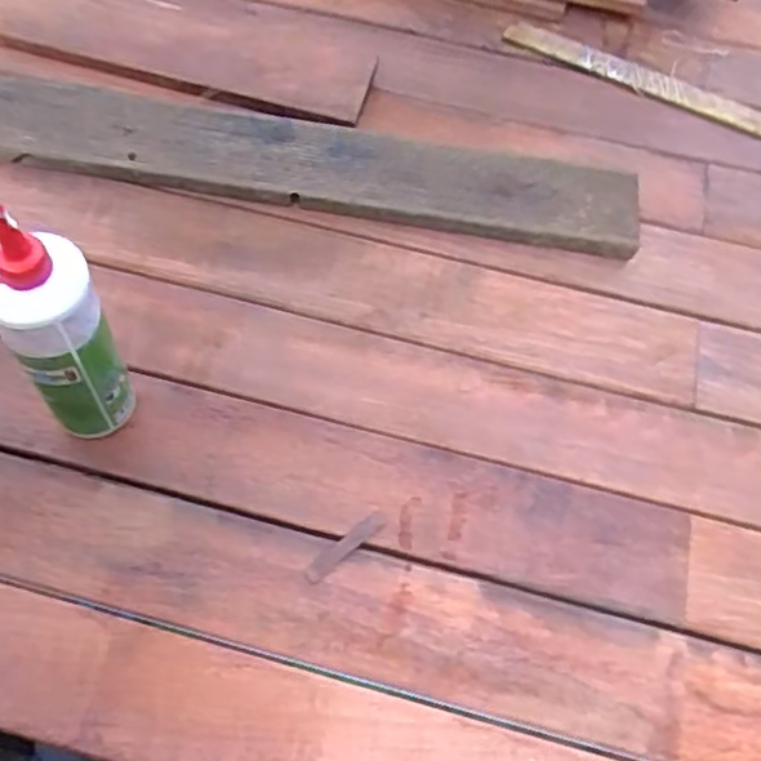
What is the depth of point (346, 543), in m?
0.585
